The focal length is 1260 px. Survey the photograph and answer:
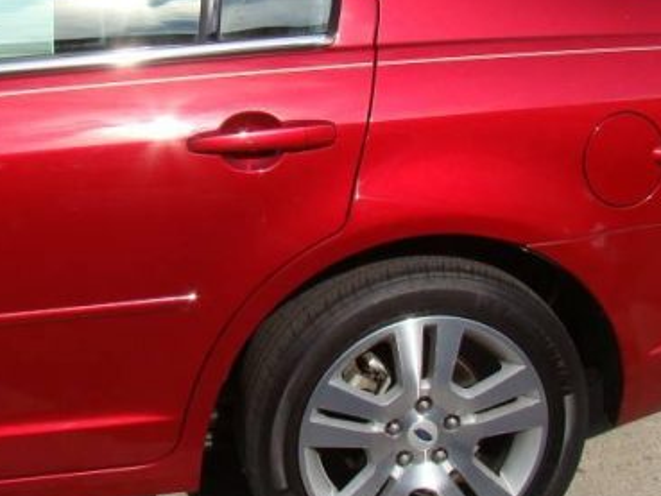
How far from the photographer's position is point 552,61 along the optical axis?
278cm

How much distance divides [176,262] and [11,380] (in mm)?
425

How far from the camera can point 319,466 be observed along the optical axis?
111 inches

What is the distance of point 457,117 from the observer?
267cm

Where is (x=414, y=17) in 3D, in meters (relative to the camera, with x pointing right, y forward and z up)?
(0.18, 2.72, 0.50)

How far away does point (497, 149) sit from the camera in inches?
106

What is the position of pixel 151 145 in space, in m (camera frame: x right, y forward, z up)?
(-0.36, 2.53, 0.21)

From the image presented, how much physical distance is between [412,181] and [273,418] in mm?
584

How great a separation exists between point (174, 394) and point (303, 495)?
0.36 m

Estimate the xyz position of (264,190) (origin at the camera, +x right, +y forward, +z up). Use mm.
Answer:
(-136, 2588, 118)

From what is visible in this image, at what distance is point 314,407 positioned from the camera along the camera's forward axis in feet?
8.96

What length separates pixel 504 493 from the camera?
2923 millimetres

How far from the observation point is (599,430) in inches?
144

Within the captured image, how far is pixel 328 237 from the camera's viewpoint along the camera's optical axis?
2.62 meters

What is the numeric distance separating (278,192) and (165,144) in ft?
0.83

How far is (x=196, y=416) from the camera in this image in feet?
9.03

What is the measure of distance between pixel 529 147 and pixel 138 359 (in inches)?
37.1

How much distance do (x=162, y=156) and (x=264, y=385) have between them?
0.54 metres
